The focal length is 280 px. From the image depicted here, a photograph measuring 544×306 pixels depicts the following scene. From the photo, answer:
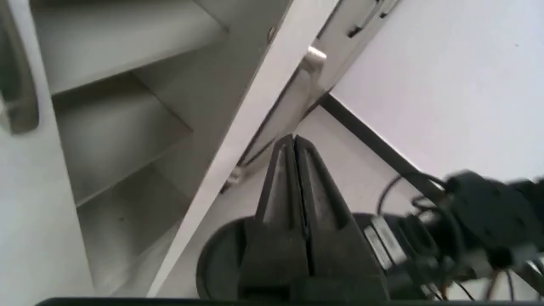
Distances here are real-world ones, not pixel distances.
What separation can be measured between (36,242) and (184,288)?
0.65 meters

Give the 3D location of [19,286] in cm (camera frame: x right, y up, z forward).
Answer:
(-21.5, -11.1, 23.5)

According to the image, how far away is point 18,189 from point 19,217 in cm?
2.8

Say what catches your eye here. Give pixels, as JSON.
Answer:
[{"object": "shelves", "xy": [119, 127]}]

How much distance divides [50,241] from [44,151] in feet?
0.35

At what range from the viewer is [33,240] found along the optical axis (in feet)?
0.71

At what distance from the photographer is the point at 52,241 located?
0.24m

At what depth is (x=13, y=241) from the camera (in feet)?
0.65

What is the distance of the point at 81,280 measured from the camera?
0.32 metres

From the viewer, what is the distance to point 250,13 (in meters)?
0.33

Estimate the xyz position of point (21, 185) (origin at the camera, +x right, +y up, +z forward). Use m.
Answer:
(-0.160, -0.018, 0.176)

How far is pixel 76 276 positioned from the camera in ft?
1.01

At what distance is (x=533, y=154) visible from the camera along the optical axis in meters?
0.99

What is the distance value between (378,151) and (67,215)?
3.948 feet

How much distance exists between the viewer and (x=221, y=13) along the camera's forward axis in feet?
1.13
